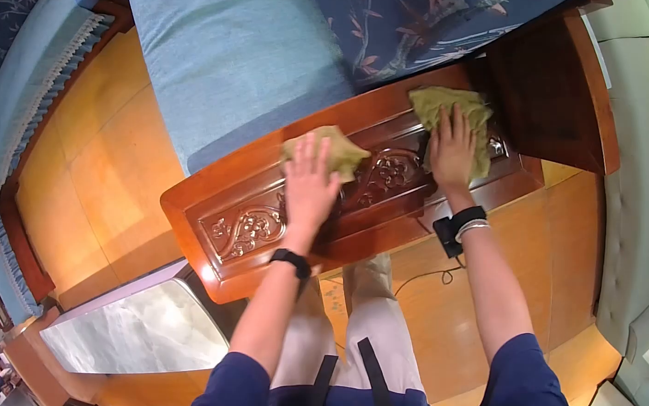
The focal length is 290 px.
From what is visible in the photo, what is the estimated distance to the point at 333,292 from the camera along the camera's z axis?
4.228ft

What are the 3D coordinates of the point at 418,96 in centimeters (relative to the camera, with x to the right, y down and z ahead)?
(16.3, -18.7, 45.4)

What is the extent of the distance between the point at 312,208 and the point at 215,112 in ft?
1.31

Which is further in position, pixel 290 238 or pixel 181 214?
pixel 181 214

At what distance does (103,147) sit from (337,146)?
1.41 meters

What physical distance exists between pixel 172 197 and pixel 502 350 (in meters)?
0.65

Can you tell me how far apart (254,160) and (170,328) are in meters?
0.78

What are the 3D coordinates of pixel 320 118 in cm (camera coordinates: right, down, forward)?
(-0.8, -15.5, 50.3)

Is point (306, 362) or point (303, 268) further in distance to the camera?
point (306, 362)

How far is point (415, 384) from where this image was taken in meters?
0.49

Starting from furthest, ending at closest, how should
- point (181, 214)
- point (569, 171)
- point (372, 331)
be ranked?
point (569, 171) → point (372, 331) → point (181, 214)

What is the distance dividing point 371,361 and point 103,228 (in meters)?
1.63

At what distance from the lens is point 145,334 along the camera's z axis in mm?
902

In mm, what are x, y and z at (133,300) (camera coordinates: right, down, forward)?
(-711, 350, 838)

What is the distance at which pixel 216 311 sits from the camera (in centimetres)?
84.5

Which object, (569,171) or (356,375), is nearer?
(356,375)

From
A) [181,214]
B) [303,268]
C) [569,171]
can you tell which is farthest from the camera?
[569,171]

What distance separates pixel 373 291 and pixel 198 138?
2.200 feet

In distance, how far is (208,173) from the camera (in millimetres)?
540

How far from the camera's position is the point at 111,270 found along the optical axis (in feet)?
4.57

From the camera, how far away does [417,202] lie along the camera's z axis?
0.54 meters

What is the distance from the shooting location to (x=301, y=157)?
1.611 feet

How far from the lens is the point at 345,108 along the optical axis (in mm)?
497
